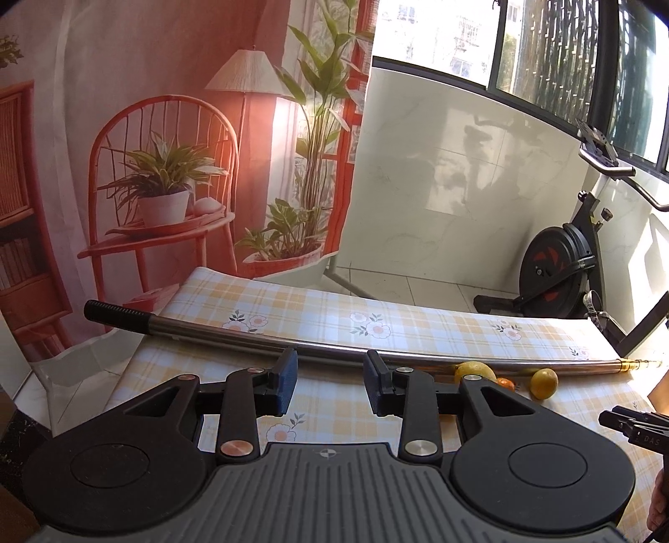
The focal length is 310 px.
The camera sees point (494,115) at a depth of 110.9 cm.
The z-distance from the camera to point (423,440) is 6.2 cm.
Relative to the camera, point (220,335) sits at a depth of 36.1 cm.
